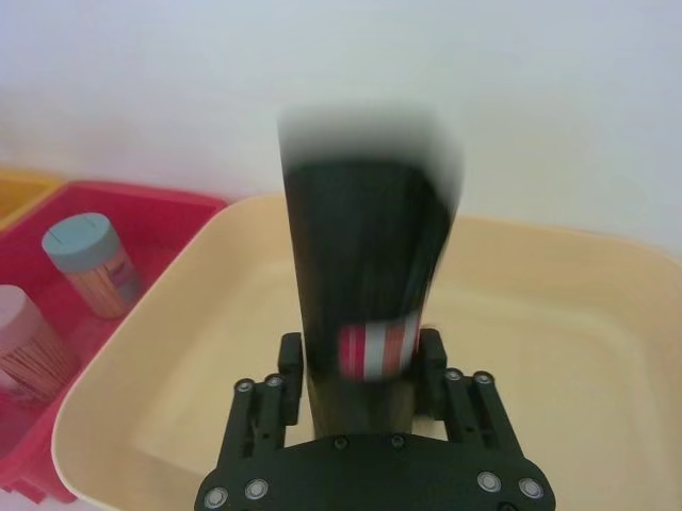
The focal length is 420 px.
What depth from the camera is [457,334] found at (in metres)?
0.34

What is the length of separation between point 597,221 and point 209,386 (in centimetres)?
31.5

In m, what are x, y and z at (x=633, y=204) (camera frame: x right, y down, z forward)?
(0.207, -0.035, 0.294)

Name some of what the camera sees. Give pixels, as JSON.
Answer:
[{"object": "garbage bag", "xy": [362, 245]}]

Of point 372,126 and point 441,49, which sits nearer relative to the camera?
point 441,49

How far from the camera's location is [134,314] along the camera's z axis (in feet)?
0.89

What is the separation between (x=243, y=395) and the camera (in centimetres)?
14.2

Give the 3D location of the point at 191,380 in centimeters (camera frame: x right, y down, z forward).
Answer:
(-11.4, 9.6, 31.8)

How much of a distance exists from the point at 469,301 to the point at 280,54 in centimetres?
24.6

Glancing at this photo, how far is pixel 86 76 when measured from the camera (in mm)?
345

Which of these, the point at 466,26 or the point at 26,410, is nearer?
the point at 466,26

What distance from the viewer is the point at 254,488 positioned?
9.8cm

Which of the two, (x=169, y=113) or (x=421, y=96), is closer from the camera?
(x=421, y=96)

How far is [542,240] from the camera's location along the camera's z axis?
0.32 m

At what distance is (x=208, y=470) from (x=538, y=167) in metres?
0.30

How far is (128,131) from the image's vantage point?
0.37 metres

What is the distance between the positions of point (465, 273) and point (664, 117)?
170 mm

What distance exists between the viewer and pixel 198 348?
13.07 inches
